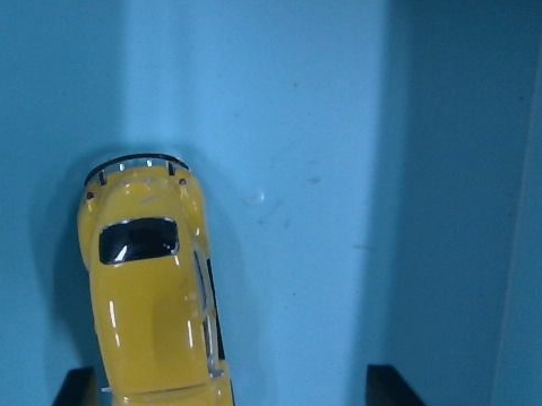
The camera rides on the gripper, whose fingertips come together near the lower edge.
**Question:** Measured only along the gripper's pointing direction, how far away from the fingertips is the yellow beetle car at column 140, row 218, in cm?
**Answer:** 2.4 cm

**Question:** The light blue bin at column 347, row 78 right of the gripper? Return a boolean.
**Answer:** true

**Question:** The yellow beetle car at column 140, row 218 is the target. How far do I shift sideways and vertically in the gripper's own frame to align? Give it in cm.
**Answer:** left 2.9 cm, up 4.9 cm

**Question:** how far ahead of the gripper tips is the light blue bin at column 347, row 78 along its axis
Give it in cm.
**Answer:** 5.0 cm

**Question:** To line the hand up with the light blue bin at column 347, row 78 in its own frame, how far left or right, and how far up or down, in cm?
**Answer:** right 4.8 cm, up 10.0 cm

